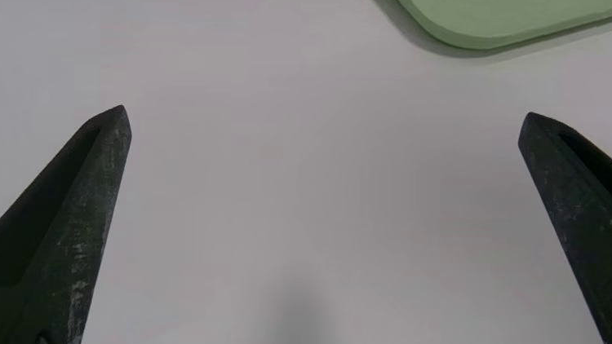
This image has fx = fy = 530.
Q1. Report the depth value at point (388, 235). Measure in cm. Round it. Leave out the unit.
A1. 22

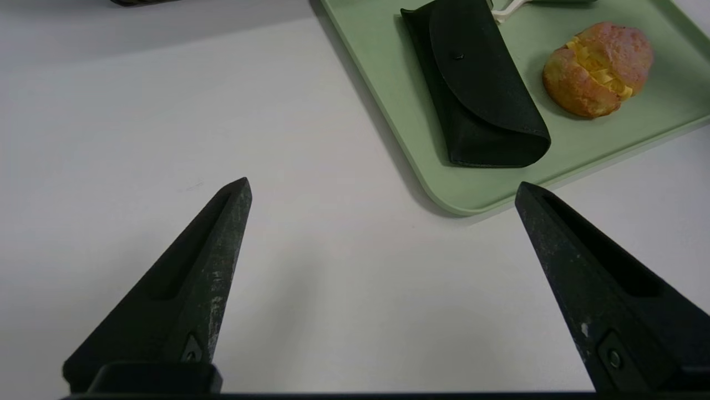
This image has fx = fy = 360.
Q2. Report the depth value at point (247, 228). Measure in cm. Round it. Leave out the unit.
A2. 23

